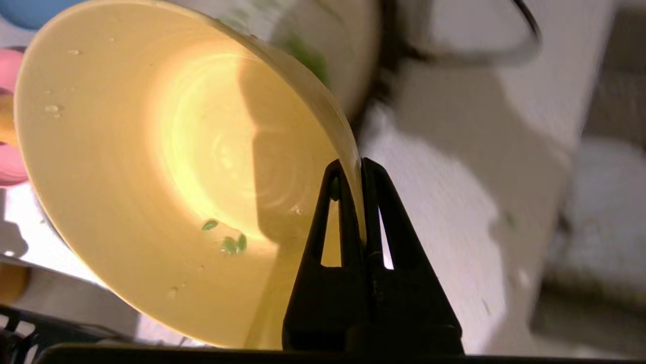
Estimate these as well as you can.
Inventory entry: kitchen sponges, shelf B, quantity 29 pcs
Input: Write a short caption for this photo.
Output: Black gripper at a yellow bowl's rim
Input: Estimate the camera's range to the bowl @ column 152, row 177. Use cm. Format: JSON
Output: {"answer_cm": 19.0}
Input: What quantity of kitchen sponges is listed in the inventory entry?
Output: 29 pcs
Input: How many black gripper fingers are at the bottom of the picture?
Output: Two
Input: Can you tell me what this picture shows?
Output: A black two-fingered gripper straddles the rim of a pale yellow bowl with a few green bits inside, above a cluttered light surface.
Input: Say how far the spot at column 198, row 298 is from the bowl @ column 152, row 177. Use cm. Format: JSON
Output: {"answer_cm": 7.5}
